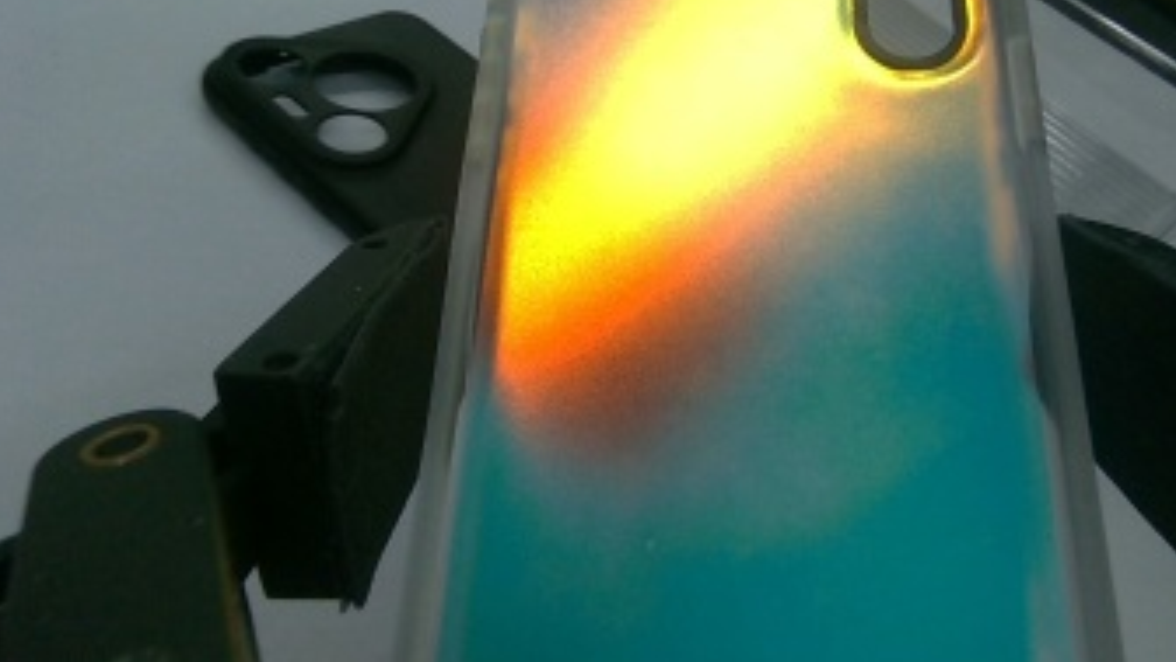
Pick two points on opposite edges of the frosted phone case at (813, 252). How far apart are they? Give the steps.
Physical size ≈ 6.5 cm
Edges: (456, 252), (1048, 252)
Size in pixels = 1048 − 456 = 592 px
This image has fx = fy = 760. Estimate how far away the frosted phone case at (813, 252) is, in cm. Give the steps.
Depth = focal length × physical size / size in pixels = 760 × 6.5 / 592 = 8.3 cm
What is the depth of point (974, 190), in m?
0.084
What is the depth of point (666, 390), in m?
0.081
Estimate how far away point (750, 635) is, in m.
0.074
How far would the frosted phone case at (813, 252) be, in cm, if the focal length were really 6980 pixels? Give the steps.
Depth = focal length × physical size / size in pixels = 6980 × 6.5 / 592 = 76.6 cm
